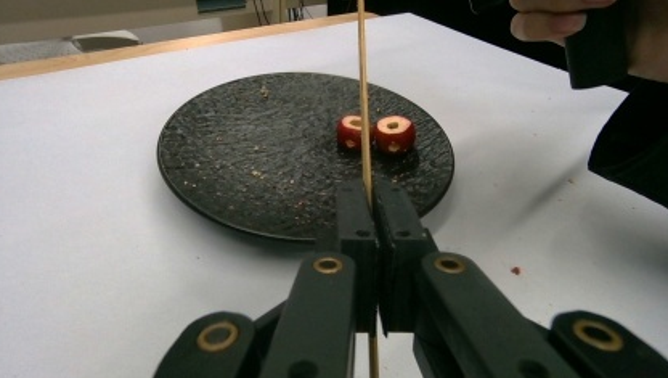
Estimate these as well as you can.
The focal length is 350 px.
pixel (171, 243) depth from viewpoint = 200 mm
black plate pixel = (248, 158)
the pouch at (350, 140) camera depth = not in this picture
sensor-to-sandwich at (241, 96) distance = no sandwich in view
farther object (pixel (185, 155) | pixel (158, 129)) = pixel (158, 129)
